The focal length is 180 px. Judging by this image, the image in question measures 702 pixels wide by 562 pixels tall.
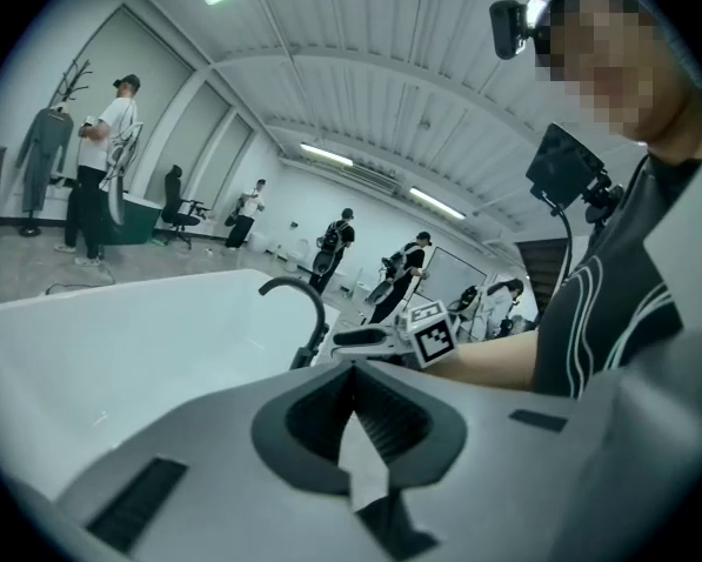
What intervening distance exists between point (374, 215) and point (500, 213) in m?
2.622

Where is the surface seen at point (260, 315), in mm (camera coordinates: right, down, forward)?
(-632, 246, 1157)

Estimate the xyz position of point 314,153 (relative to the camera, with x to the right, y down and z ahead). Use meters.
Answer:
(-0.833, -2.876, 3.418)

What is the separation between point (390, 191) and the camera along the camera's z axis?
134.19 inches

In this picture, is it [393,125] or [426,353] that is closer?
[426,353]

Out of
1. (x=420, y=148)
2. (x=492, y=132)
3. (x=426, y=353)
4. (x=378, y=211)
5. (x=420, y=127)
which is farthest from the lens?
(x=378, y=211)

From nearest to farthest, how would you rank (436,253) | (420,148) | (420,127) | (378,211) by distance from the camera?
(420,127), (420,148), (436,253), (378,211)

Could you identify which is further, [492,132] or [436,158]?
[436,158]

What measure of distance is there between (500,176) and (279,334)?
122.21 inches

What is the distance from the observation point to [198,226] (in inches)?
103.99

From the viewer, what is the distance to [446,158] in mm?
2000

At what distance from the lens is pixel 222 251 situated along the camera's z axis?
2841mm

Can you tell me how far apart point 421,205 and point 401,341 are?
4.400 metres

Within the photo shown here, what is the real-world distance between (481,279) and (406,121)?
9.008 feet

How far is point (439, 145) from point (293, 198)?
349.9cm

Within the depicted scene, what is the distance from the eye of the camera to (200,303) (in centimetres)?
74.1

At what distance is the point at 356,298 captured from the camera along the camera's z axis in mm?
3786

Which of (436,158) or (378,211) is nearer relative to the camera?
(436,158)

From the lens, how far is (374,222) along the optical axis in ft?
13.193

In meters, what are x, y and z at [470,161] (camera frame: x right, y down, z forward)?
(1.598, -1.580, 1.800)

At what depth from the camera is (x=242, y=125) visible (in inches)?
94.12

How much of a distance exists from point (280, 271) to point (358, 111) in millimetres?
3049

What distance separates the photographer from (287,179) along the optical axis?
406.3 cm
